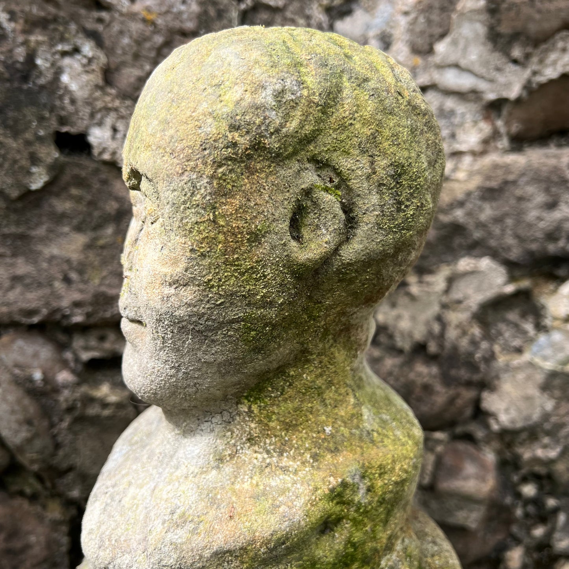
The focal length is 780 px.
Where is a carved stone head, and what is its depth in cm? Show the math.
Location: (268, 206)
Edges: (157, 403), (356, 44)
Size in pixels = sqrt((356 - 157)^2 + (403 - 44)^2) = 410 px
True size ≈ 17.8 cm
Distance = focal length * true size / size in pixels = 780 * 17.8 / 410 = 33.9 cm
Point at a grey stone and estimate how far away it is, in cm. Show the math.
Location: (517, 396)
Edges: (502, 428), (532, 364)
Size in pixels = sqrt((532 - 502)^2 + (428 - 364)^2) = 71 px
True size ≈ 4.8 cm
Distance = focal length * true size / size in pixels = 780 * 4.8 / 71 = 52.7 cm
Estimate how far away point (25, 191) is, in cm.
47.5
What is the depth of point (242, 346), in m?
0.349
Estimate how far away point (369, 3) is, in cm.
52.2
